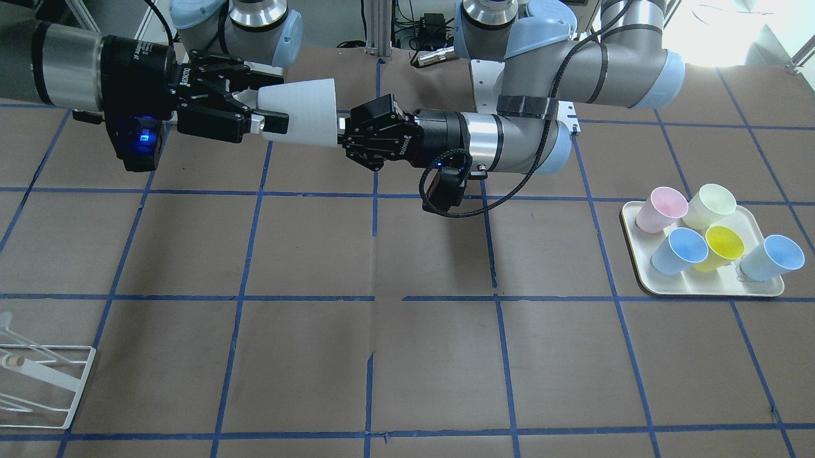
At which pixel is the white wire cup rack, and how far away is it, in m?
(41, 385), 0.744 m
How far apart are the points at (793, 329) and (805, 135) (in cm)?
55.8
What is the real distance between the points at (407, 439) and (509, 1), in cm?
84.2
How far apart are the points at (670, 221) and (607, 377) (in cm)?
37.2
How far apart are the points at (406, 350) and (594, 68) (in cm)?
54.2
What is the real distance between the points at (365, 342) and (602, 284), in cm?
48.4
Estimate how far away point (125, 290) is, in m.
0.83
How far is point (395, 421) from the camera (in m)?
0.74
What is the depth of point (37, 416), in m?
0.72
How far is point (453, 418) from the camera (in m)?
0.75
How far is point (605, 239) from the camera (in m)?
0.94
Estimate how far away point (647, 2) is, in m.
0.55
